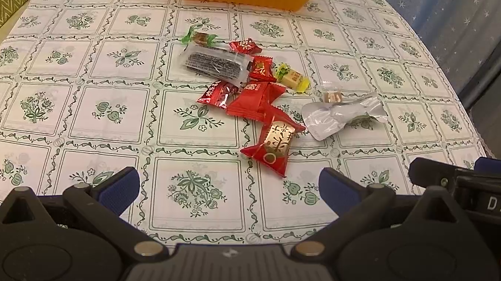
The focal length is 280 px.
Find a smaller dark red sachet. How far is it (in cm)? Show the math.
Location: (217, 93)
Edges: (207, 87), (228, 103)
Size in the image = sqrt((228 - 207)^2 + (103 - 87)^2) = 26 px
Physical size ≈ 3.1 cm
Distance from the camera = focal length * physical size / size in the image = 280 * 3.1 / 26 = 33.4 cm
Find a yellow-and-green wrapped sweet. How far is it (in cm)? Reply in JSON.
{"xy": [291, 77], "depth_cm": 34.7}
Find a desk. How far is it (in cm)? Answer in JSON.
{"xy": [53, 76], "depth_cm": 30.9}
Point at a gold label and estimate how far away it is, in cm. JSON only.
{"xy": [273, 144], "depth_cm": 26.2}
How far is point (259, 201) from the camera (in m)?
0.250
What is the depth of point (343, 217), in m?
0.072
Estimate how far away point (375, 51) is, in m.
0.436
